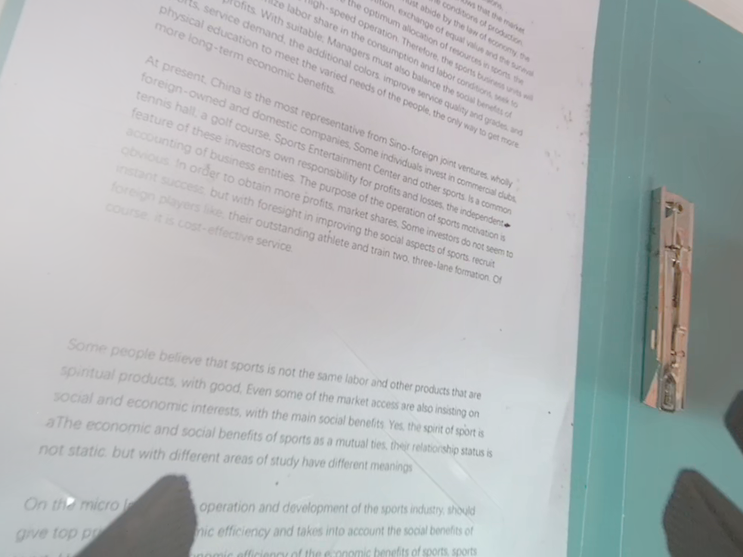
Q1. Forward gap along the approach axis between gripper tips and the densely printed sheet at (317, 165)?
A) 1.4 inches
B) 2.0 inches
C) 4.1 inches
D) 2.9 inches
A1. C

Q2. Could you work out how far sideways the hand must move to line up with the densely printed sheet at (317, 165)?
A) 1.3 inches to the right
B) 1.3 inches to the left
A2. B

